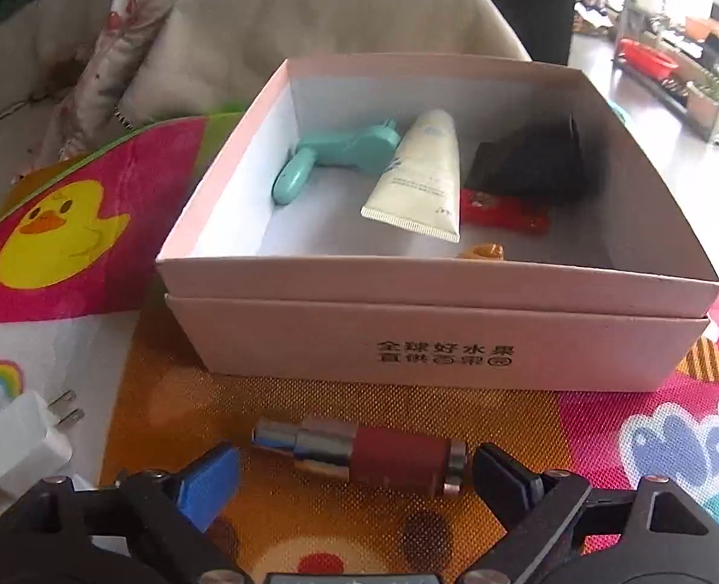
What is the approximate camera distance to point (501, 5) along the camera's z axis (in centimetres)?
75.1

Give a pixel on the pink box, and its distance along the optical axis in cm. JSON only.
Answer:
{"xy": [445, 346], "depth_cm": 15.3}

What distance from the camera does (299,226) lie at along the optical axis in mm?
248

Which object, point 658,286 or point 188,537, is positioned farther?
point 658,286

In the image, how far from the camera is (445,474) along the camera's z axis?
126mm

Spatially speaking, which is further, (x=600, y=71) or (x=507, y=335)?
(x=600, y=71)

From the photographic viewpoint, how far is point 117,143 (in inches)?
13.37

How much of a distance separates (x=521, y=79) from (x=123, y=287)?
273 mm

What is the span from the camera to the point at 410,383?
0.570ft

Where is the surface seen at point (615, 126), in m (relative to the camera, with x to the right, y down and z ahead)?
(0.134, -0.091, 0.199)

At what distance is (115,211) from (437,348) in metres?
0.253

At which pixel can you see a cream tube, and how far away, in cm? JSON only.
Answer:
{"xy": [423, 176], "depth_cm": 22.3}

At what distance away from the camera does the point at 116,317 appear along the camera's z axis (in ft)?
0.709

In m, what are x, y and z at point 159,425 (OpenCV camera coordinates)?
(-0.086, 0.055, 0.172)

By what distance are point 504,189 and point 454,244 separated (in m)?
0.049

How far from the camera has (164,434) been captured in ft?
0.556

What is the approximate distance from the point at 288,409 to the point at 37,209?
294 millimetres

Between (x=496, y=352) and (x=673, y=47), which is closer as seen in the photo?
(x=496, y=352)

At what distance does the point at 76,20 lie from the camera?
2.422 feet
